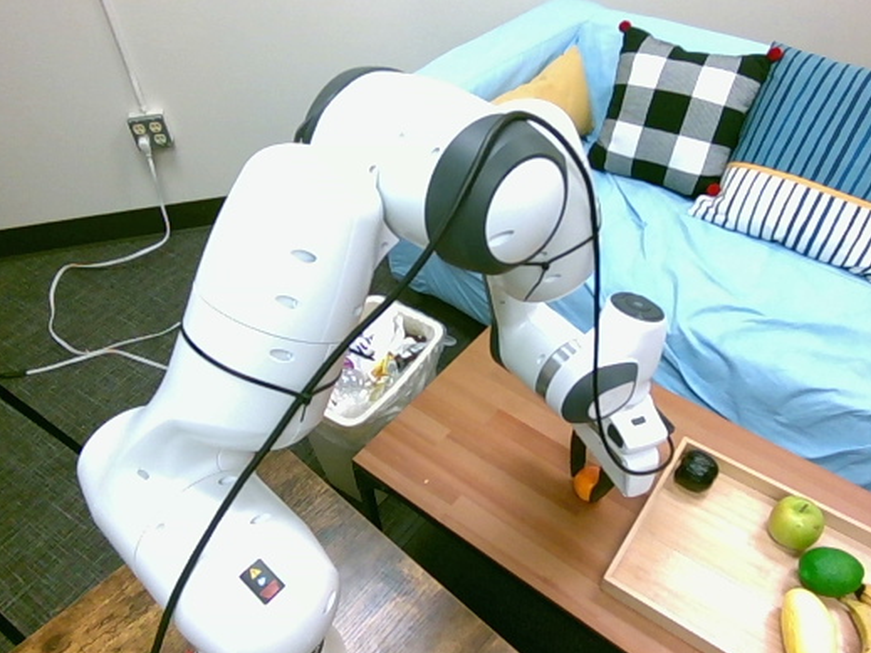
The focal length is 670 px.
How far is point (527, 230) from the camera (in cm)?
41.9
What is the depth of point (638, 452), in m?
0.850
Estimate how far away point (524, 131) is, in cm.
41.5
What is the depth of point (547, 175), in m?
0.415
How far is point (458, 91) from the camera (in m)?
0.458
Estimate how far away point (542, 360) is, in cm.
78.5
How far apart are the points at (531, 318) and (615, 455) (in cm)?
23.1
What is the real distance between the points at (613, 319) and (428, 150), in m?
0.423
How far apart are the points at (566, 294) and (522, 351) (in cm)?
19.7
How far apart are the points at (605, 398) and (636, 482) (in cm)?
16.4
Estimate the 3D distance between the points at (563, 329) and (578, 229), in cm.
26.5
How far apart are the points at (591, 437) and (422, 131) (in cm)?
61.4
